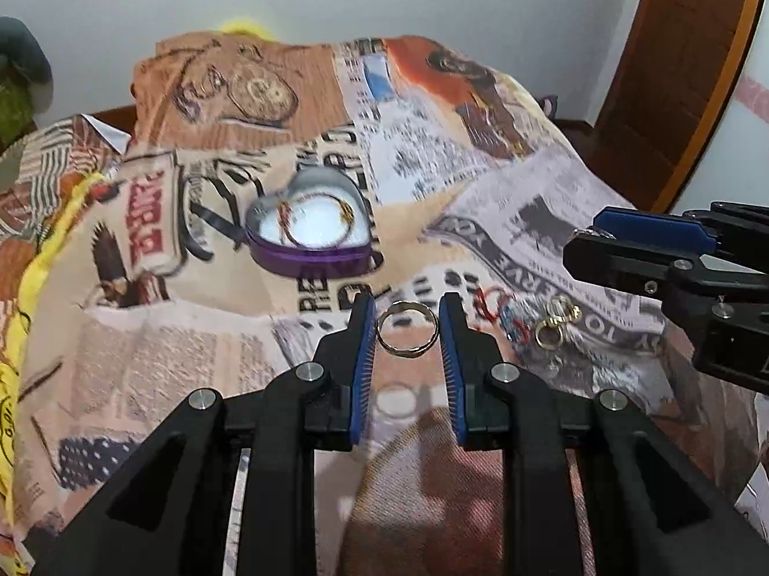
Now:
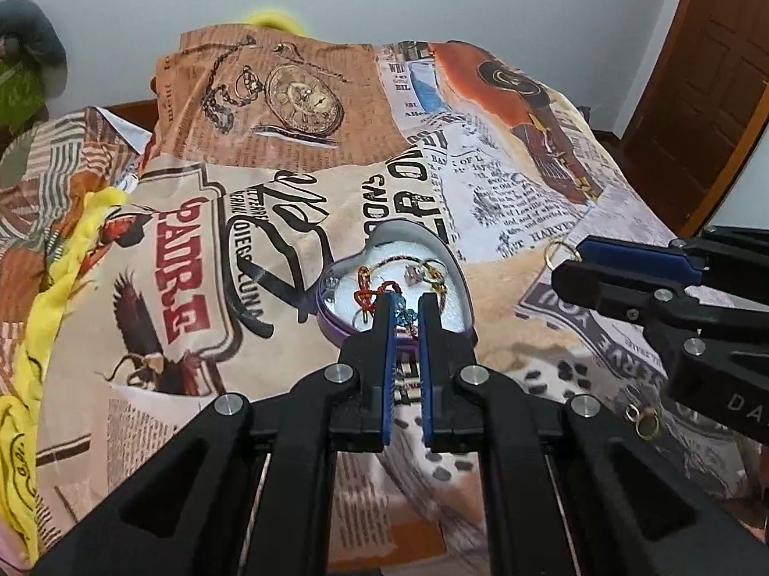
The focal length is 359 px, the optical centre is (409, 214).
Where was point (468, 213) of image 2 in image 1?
[389, 167]
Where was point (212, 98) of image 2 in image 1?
[182, 94]
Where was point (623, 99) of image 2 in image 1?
[593, 88]
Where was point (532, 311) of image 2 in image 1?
[431, 234]
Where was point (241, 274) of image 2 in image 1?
[191, 213]
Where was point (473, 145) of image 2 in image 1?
[404, 117]
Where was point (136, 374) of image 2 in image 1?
[104, 297]
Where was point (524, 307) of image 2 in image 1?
[426, 232]
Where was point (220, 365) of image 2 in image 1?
[167, 279]
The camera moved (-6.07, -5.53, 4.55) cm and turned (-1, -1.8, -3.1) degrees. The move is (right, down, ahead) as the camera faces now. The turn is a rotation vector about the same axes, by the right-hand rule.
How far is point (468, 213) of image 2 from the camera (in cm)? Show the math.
Match in image 1: (389, 167)
Lens distortion: small
Corrected for the turn = (389, 167) rotated by (1, 1.8, 3.1) degrees = (403, 160)
Shift in x = 403 - 468 = -65 px
Pixels from centre = 403 - 409 = -6 px
Depth = (focal length × move right - pixels from centre × move ahead) / shift = (359 × (-6.07) - (-6) × 4.55) / (-65) = (-2179.13 - (-27.3)) / (-65) = -2151.83 / (-65) = 33.1 cm
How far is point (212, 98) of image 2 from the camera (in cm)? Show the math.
Match in image 1: (182, 94)
Lens distortion: too large to triangulate
Depth ≈ 40.6 cm
